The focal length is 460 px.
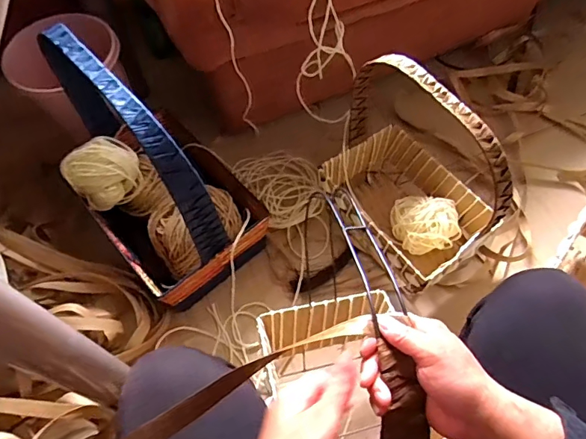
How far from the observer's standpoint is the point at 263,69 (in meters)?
1.11

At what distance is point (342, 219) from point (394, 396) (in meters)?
0.64

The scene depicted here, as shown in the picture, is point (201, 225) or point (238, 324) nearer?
point (201, 225)

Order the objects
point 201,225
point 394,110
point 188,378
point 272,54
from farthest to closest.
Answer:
point 394,110, point 272,54, point 201,225, point 188,378

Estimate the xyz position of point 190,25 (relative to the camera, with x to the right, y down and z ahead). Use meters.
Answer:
(-0.196, -0.375, 0.906)

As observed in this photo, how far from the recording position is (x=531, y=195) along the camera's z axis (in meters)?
1.11

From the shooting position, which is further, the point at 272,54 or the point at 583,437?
the point at 272,54

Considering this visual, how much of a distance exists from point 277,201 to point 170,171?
46.5 centimetres

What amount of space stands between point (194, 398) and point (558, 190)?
1050mm

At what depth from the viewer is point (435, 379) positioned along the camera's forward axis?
0.36 m

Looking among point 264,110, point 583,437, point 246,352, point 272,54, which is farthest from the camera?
point 264,110

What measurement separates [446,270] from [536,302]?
34.8 cm

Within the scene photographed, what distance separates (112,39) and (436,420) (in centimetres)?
105.1

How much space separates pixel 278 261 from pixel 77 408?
1.555 feet

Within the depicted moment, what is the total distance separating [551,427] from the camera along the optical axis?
13.19 inches

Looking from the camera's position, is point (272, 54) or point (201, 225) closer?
point (201, 225)

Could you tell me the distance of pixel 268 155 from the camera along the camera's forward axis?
1.22 m

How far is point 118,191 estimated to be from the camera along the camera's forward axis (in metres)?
1.04

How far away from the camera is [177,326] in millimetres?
991

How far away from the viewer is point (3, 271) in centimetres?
98.4

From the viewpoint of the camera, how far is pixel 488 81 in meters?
1.31

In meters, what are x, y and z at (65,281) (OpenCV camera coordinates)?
(-0.483, 0.133, 1.025)

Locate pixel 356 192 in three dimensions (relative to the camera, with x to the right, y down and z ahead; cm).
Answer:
(16.1, -6.6, 114.9)
